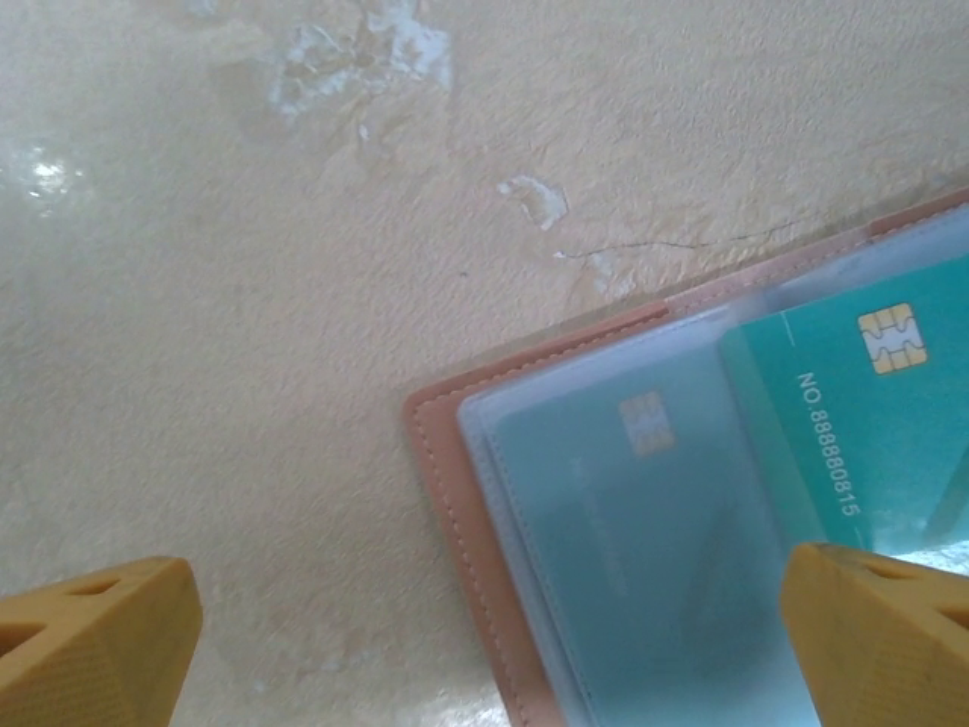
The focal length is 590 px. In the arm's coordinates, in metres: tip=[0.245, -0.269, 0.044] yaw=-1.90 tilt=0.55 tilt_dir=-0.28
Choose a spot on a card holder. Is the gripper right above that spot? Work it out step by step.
Card holder: at (476, 424)
Where the gripper would land: (487, 538)
Error right in the picture ≈ -0.001 m
Error up in the picture ≈ 0.023 m
Picture right, in the arm's axes = (cos(yaw), sin(yaw)) = (cos(-1.90), sin(-1.90)) = (-0.323, -0.946)
Picture up, in the arm's axes = (-sin(yaw), cos(yaw)) = (0.946, -0.323)
Move = error right · picture right + error up · picture up = -0.001 · (-0.323, -0.946) + 0.023 · (0.946, -0.323) = (0.022, -0.006) m
New position = tip + move = (0.245, -0.269) + (0.022, -0.006) = (0.267, -0.275) m
Distance to move = √(0.022² + (-0.006)²) = 0.023 m
Lined up (within 0.02 m)? 0.023 ≥ 0.02, so no
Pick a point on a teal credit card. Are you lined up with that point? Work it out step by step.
Teal credit card: at (853, 379)
Where the gripper would land: (487, 538)
Error right in the picture ≈ 0.067 m
Error up in the picture ≈ 0.031 m
Picture right, in the arm's axes = (cos(yaw), sin(yaw)) = (cos(-1.90), sin(-1.90)) = (-0.323, -0.946)
Picture up, in the arm's axes = (-sin(yaw), cos(yaw)) = (0.946, -0.323)
Move = error right · picture right + error up · picture up = 0.067 · (-0.323, -0.946) + 0.031 · (0.946, -0.323) = (0.008, -0.073) m
New position = tip + move = (0.245, -0.269) + (0.008, -0.073) = (0.253, -0.342) m
Distance to move = √(0.008² + (-0.073)²) = 0.073 m
Lined up (within 0.02 m)? 0.073 ≥ 0.02, so no
